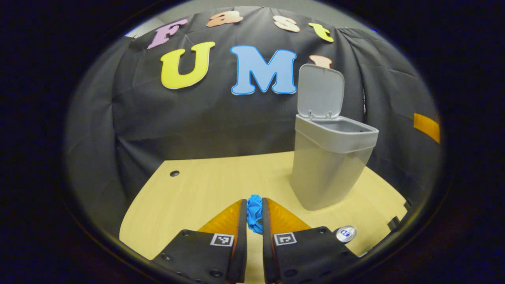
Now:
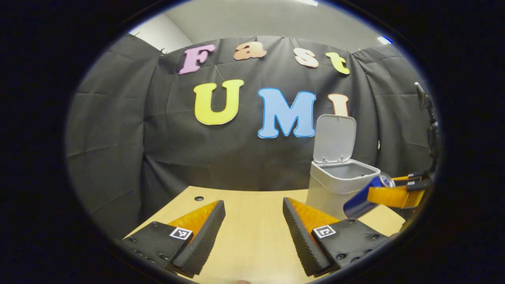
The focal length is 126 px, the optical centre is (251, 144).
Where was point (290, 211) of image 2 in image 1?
on the gripper
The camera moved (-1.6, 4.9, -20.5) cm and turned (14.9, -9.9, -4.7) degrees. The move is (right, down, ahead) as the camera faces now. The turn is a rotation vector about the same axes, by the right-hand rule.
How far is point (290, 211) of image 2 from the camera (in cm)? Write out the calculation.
In image 1: it moves with the camera, so can't triangulate
Depth ≈ 10.8 cm
